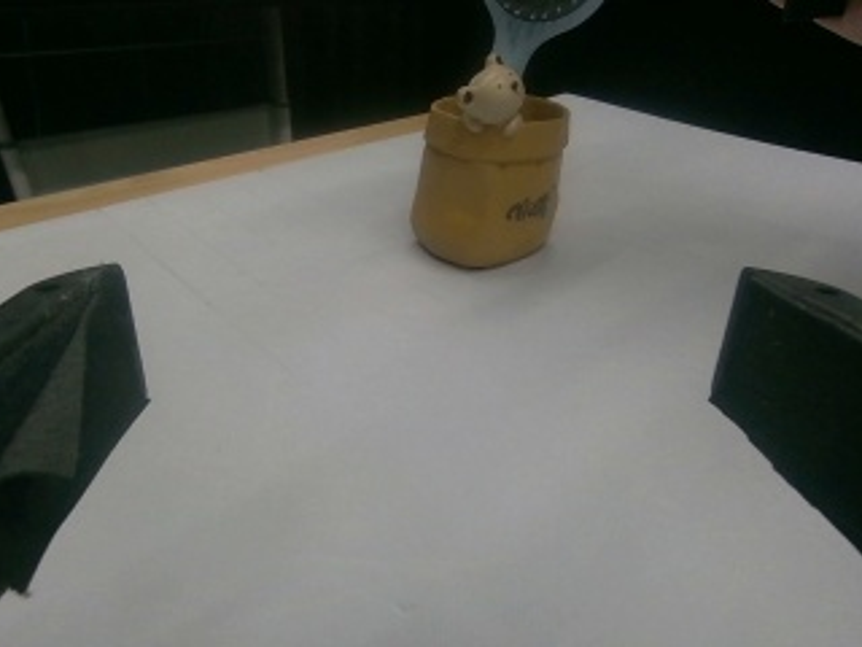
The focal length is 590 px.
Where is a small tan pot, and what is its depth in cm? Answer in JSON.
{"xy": [483, 208], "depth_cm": 29.9}
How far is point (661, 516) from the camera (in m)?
0.19
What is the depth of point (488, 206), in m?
0.30
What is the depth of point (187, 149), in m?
1.73
